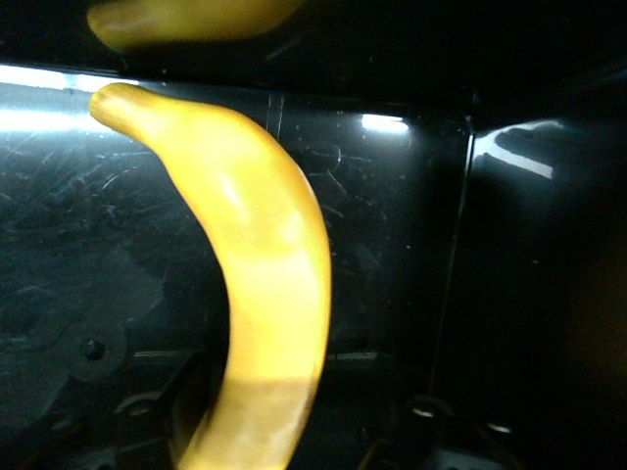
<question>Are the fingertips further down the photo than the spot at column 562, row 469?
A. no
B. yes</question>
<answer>A</answer>
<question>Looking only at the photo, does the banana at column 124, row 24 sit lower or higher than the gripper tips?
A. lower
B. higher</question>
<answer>B</answer>
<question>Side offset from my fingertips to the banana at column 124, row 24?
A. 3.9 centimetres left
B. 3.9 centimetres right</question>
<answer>A</answer>
